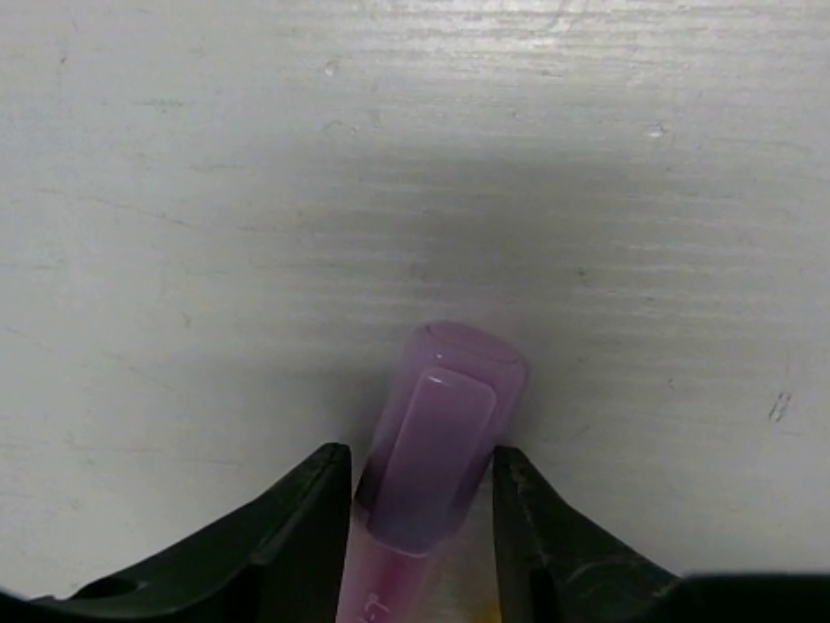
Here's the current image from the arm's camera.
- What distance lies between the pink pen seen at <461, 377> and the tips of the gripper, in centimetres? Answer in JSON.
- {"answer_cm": 2.8}
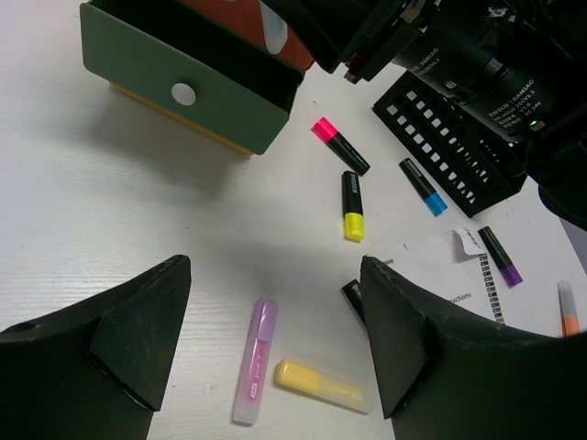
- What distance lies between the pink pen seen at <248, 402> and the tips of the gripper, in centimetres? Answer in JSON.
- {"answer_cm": 23.8}
